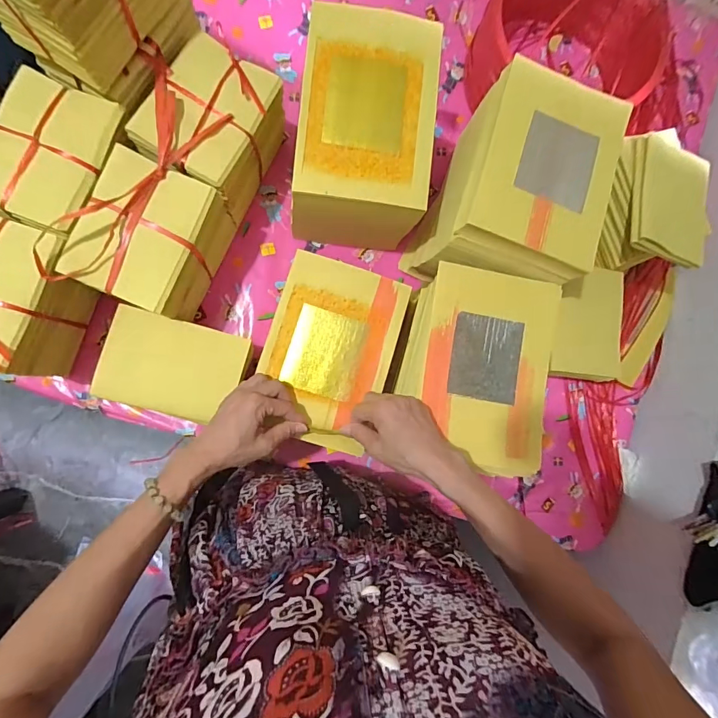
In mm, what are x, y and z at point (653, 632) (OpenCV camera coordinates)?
(491, 456, 687)

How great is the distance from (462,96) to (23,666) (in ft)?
2.84

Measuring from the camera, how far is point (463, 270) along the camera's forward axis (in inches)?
20.60

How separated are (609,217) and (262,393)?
1.804ft

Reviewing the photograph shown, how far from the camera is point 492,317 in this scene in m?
0.53

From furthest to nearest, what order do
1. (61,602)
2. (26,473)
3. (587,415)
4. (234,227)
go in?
(26,473) → (587,415) → (234,227) → (61,602)

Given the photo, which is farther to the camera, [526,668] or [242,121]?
[242,121]

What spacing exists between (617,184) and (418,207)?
0.31 meters

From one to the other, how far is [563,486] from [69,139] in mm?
825

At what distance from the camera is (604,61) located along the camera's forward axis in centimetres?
70.5

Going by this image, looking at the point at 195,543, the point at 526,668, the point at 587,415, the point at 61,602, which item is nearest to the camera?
the point at 526,668

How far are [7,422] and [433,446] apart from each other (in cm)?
134.6

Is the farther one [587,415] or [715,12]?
[715,12]

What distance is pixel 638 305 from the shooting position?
0.69 m

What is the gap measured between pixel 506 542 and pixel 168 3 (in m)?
0.70

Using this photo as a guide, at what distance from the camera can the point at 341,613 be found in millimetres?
255

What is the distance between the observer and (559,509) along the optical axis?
64.8cm

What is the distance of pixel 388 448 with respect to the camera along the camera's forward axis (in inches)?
17.07

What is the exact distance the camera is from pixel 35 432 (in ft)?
3.98

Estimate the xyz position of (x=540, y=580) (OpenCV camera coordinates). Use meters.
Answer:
(0.168, 0.205, 0.381)

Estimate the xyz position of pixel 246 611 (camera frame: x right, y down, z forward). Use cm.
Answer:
(-7.4, 16.5, 26.9)

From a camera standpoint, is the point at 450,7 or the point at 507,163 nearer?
the point at 507,163

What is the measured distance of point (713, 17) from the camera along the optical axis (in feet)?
2.50
